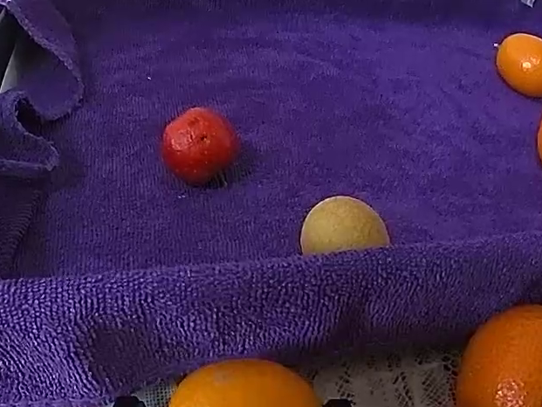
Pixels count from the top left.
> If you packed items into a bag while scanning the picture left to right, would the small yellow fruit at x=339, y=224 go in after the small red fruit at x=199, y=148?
yes
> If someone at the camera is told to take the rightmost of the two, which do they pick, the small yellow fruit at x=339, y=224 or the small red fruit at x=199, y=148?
the small yellow fruit
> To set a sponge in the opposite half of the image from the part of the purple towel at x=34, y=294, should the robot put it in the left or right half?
right
